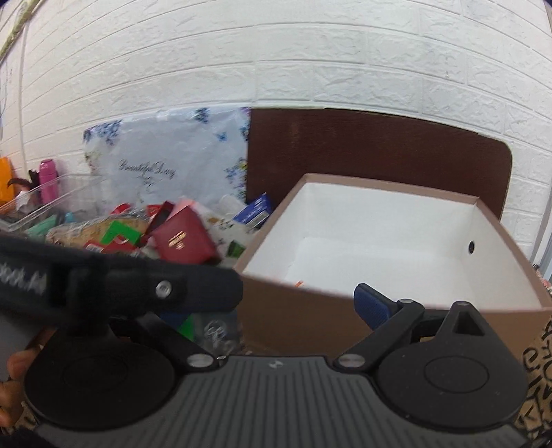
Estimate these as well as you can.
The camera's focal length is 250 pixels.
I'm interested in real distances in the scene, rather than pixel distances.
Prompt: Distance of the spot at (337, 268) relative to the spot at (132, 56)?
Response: 622 mm

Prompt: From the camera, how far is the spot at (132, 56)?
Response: 427 mm

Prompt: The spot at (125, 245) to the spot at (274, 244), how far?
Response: 219 mm

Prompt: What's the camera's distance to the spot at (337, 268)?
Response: 384 mm

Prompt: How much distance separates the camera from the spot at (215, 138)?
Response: 440 mm

